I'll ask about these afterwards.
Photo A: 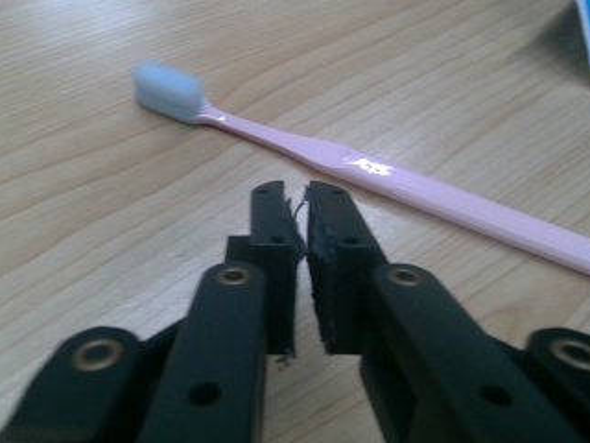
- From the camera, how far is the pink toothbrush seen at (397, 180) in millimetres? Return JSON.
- {"estimate_mm": 151}
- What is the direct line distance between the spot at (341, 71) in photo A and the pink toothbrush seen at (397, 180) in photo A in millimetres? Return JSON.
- {"estimate_mm": 59}
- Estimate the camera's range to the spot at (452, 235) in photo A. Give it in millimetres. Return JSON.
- {"estimate_mm": 147}
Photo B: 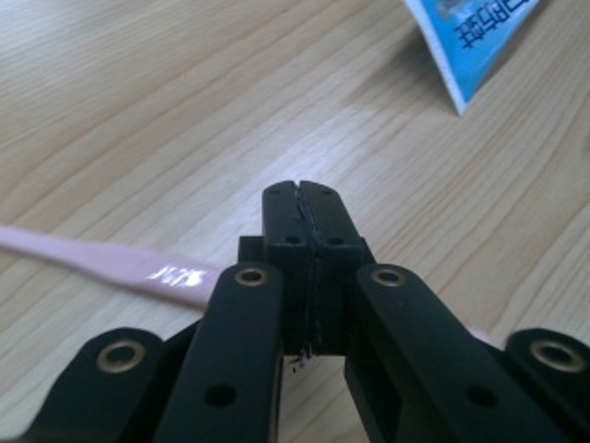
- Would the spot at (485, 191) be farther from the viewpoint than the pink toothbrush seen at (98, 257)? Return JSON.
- {"estimate": true}
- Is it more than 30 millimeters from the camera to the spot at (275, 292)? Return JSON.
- {"estimate": true}
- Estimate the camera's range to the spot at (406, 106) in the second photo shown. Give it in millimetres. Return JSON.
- {"estimate_mm": 163}
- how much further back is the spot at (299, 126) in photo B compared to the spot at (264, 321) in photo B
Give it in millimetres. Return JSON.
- {"estimate_mm": 88}
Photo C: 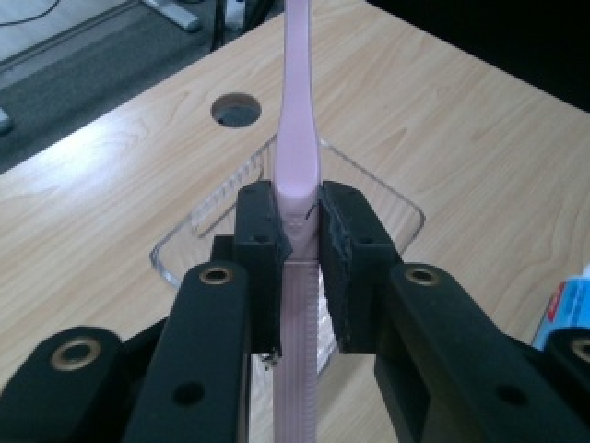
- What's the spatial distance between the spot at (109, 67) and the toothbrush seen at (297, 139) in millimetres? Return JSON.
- {"estimate_mm": 1435}
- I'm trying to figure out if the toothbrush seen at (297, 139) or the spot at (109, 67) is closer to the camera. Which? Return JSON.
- {"estimate": "toothbrush seen at (297, 139)"}
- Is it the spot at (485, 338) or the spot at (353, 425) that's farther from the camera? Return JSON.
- {"estimate": "spot at (353, 425)"}
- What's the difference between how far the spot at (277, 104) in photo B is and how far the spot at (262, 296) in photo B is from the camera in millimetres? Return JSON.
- {"estimate_mm": 84}
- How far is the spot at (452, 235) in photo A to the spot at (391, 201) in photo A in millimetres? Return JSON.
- {"estimate_mm": 24}
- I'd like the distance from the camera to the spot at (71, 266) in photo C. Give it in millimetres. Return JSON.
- {"estimate_mm": 289}
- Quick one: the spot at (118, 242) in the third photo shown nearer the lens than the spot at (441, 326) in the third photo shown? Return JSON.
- {"estimate": false}
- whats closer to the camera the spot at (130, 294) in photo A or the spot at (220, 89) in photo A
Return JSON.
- {"estimate": "spot at (130, 294) in photo A"}
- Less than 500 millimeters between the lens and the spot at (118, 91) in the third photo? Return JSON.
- {"estimate": false}
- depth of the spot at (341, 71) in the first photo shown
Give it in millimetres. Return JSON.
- {"estimate_mm": 176}
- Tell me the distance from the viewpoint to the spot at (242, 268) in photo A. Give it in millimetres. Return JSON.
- {"estimate_mm": 76}
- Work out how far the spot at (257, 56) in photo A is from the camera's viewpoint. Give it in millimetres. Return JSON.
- {"estimate_mm": 173}
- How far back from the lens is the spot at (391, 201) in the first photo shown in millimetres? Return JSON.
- {"estimate_mm": 150}
